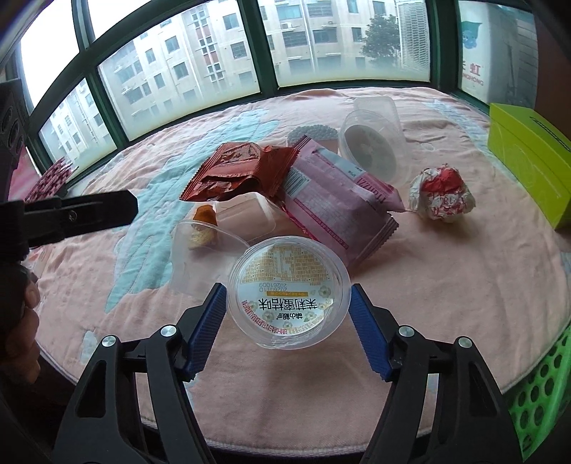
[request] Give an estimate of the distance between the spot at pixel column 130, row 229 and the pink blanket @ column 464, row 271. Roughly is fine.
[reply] Looks like 41 centimeters.
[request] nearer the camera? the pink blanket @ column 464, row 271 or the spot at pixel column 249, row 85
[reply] The pink blanket @ column 464, row 271 is closer.
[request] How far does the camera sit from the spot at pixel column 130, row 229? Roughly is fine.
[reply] Its depth is about 27 centimeters.
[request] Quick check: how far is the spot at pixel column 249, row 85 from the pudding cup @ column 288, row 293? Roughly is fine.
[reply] Somewhere around 70 centimeters.
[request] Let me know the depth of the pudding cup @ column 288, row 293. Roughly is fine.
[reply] That's 12 centimeters.
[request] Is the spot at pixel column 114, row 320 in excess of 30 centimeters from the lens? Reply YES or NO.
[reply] NO.
